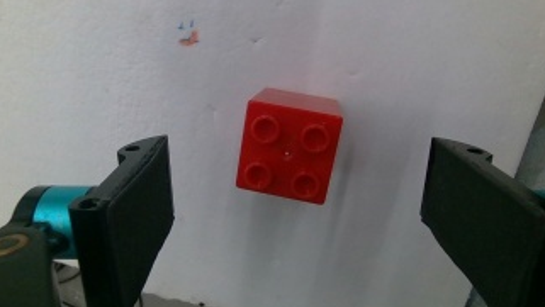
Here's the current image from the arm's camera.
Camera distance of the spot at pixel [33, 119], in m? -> 0.177 meters.
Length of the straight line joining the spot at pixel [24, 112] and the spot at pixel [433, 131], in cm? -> Roughly 19.1 centimeters in a straight line.
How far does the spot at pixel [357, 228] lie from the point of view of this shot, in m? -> About 0.167 meters from the camera.
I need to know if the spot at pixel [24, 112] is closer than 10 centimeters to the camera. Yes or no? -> No
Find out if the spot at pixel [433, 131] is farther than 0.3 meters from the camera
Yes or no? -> No
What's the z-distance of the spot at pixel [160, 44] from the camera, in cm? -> I'd say 15.9 centimeters.
